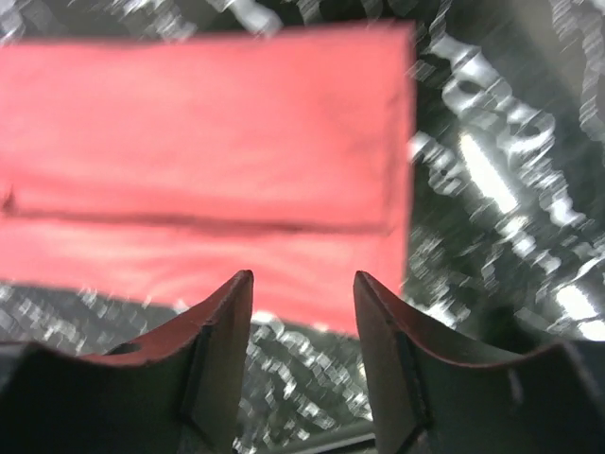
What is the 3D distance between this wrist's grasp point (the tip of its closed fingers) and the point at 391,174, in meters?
0.148

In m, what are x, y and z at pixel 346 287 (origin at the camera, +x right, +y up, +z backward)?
(0.035, -0.049, -0.328)

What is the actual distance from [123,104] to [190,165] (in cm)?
7.1

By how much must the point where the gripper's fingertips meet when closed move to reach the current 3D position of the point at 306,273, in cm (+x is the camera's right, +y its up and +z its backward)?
(0.2, -1.9, -18.2)

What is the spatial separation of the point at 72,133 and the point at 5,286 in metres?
0.284

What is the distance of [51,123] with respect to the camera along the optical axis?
0.322 m

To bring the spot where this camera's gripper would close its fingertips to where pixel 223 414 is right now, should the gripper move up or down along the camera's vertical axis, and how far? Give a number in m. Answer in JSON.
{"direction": "down", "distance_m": 0.030}

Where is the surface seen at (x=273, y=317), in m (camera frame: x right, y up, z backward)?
(-0.033, -0.087, -0.372)

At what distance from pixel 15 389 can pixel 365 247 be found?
0.277 m

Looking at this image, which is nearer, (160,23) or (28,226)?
(160,23)

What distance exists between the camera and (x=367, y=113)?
25.1 cm

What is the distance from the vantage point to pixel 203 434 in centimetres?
8.1

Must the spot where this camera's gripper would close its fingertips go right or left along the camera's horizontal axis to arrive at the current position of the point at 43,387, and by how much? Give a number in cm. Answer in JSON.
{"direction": "left", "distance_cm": 2.5}

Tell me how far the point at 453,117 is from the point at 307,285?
0.183 meters

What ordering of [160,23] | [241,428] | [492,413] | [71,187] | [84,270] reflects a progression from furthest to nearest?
[241,428], [84,270], [71,187], [160,23], [492,413]

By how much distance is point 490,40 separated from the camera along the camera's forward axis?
216 mm

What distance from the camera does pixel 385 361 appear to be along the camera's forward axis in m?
0.095

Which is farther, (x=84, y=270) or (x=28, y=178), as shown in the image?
(x=84, y=270)

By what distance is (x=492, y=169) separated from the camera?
251 mm

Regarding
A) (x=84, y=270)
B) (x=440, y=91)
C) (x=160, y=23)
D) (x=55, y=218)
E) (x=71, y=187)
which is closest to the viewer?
(x=440, y=91)

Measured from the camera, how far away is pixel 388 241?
29.4cm

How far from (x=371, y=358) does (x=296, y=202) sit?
0.194 metres

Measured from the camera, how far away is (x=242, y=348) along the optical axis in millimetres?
127

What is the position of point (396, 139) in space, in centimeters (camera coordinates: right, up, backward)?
(6.2, 6.3, -25.4)

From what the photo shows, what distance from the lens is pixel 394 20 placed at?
0.224 m

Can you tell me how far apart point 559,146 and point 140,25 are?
0.299 m
